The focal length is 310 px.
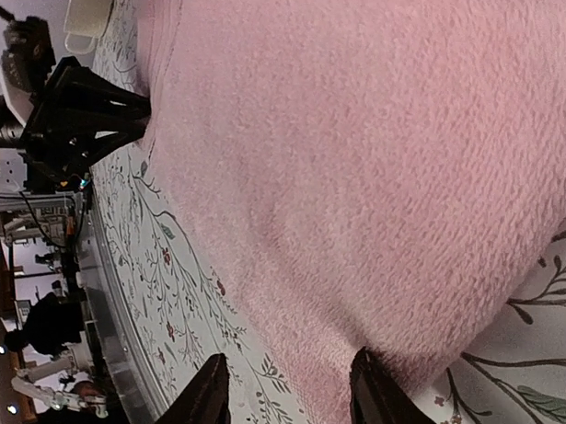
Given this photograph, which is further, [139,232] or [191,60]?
[139,232]

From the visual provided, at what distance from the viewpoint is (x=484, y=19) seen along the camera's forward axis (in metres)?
0.064

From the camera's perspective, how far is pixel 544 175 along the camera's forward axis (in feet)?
0.197

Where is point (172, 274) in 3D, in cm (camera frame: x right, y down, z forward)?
(-8.8, 5.0, 23.7)

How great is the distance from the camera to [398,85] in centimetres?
8.9

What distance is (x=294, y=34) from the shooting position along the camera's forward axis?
0.380 feet

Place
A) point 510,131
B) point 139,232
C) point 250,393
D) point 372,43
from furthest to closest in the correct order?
point 139,232, point 250,393, point 372,43, point 510,131

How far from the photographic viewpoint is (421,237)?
0.088 meters

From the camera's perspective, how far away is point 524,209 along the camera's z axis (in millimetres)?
65

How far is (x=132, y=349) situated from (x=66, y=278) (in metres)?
3.487

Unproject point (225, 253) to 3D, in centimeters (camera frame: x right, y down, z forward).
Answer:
(-3.2, 2.3, 17.0)

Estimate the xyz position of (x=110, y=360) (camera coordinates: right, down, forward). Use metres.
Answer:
(-0.420, 0.363, 0.630)

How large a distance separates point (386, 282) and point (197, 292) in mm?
145

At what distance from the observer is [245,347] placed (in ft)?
0.547

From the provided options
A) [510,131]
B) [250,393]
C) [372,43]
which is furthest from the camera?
[250,393]

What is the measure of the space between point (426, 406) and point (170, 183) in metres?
0.205

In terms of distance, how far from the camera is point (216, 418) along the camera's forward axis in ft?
0.258

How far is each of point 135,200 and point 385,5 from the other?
28.7 centimetres

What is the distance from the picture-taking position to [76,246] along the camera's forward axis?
90.6 cm

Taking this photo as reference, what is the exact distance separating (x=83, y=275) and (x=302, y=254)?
0.972 metres

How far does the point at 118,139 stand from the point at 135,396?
47.4 cm

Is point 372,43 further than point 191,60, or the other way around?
point 191,60

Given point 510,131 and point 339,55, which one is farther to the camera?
point 339,55
